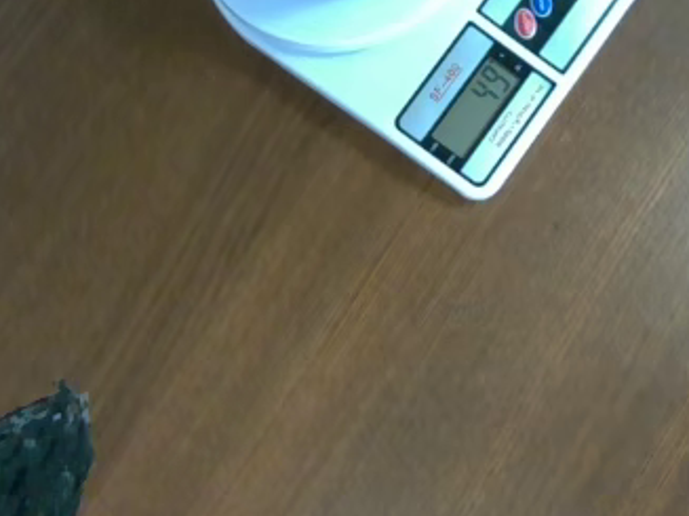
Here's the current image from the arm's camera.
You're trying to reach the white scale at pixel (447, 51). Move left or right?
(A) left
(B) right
B
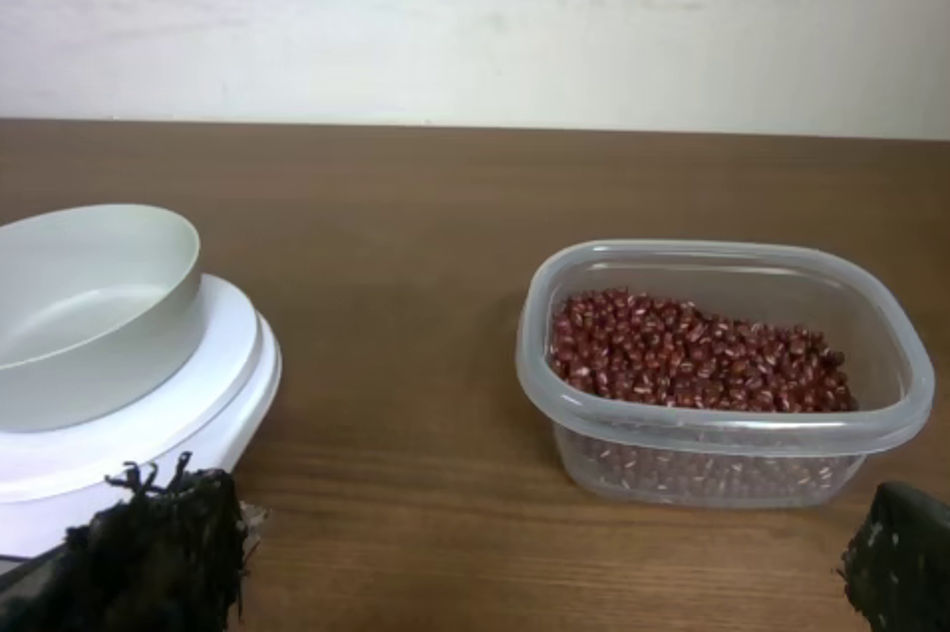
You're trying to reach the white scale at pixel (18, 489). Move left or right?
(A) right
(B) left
B
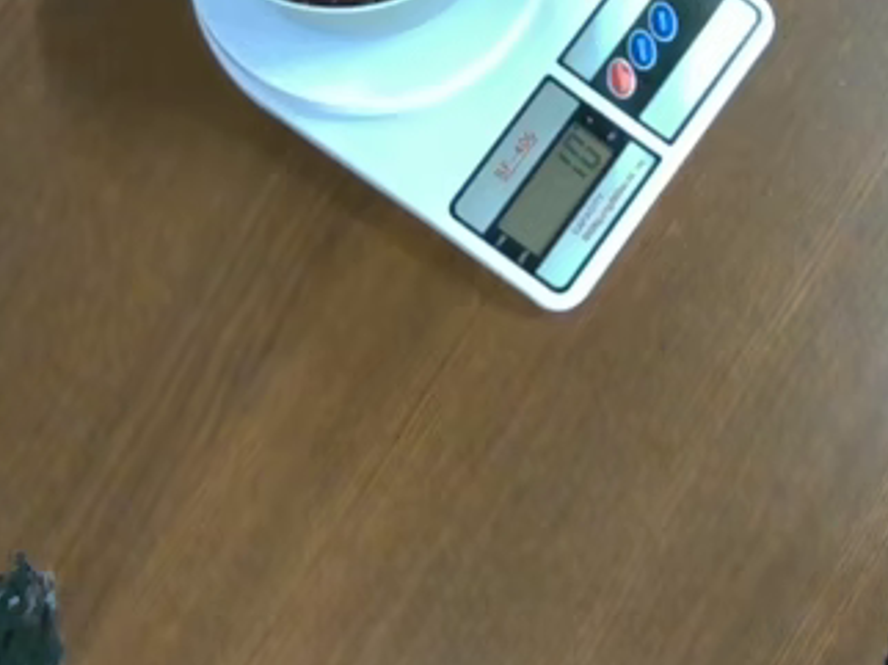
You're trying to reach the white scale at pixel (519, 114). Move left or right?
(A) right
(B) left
A
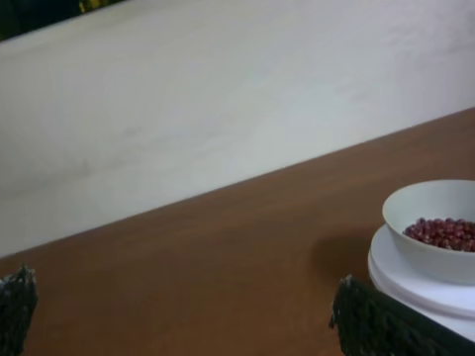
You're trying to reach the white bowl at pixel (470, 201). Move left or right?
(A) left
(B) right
B
